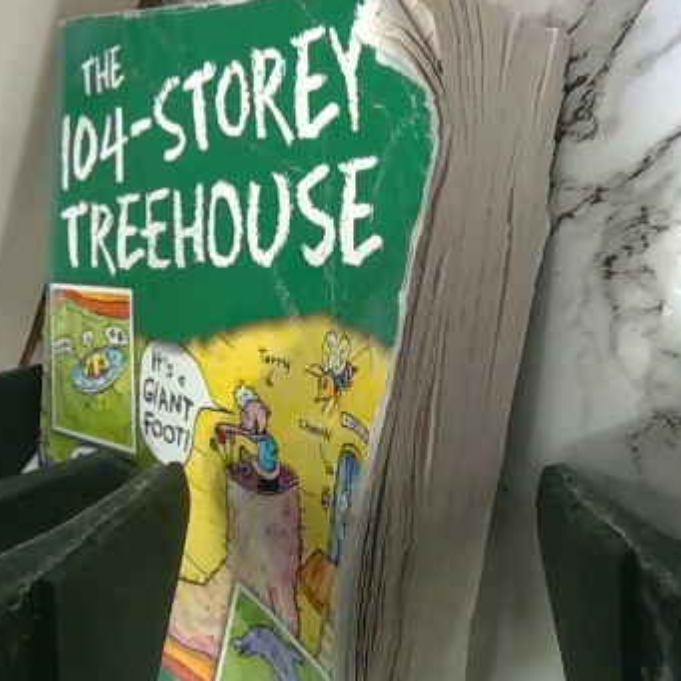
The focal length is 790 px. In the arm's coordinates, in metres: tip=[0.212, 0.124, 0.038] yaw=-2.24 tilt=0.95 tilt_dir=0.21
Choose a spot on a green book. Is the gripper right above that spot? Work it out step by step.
Green book: pixel (302, 180)
Spot straight below the gripper: (360, 487)
Error right in the image ≈ -0.005 m
Error up in the image ≈ 0.057 m
Image right, in the arm's axes = (cos(yaw), sin(yaw)) = (cos(-2.24), sin(-2.24)) = (-0.620, -0.784)
Image up, in the arm's axes = (-sin(yaw), cos(yaw)) = (0.784, -0.620)
Move = error right × image right + error up × image up = -0.005 × (-0.620, -0.784) + 0.057 × (0.784, -0.620) = (0.048, -0.031) m
Target = tip + move = (0.212, 0.124) + (0.048, -0.031) = (0.260, 0.093) m
Length of the move = √(0.048² + (-0.031)²) = 0.057 m
Lined up (within 0.02 m)? 0.057 ≥ 0.02, so no
